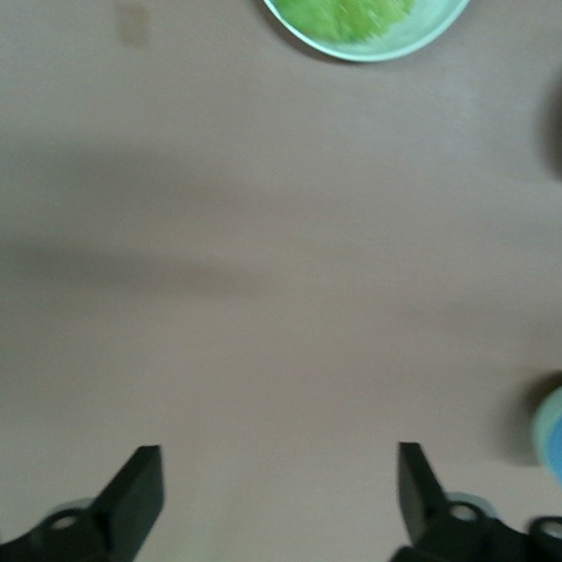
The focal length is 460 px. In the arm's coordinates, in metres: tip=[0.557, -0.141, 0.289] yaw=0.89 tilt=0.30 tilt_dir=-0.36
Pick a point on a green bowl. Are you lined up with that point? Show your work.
Green bowl: pixel (549, 420)
Spot straight below the gripper: (267, 238)
Gap right in the image ≈ 0.296 m
Gap up in the image ≈ -0.208 m
Image right, in the arm's axes = (cos(yaw), sin(yaw)) = (cos(0.89), sin(0.89)) = (0.629, 0.777)
Image up, in the arm's axes = (-sin(yaw), cos(yaw)) = (-0.777, 0.629)
Move = gap right · image right + gap up · image up = 0.296 · (0.629, 0.777) + (-0.208) · (-0.777, 0.629) = (0.348, 0.099) m
Goal = tip + move = (0.557, -0.141) + (0.348, 0.099) = (0.905, -0.042) m
Distance to move = √(0.348² + 0.099²) = 0.362 m
Lined up (within 0.02 m)? 0.362 ≥ 0.02, so no
